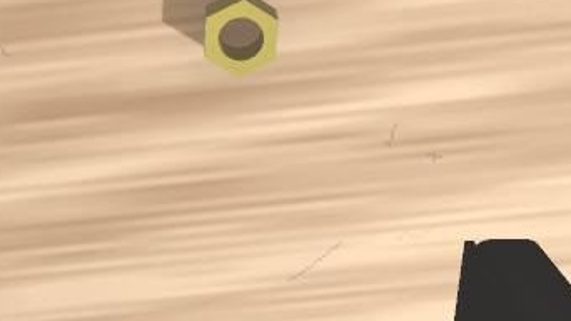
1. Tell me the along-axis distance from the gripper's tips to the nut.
111 millimeters.
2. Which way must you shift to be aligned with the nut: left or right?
Right.
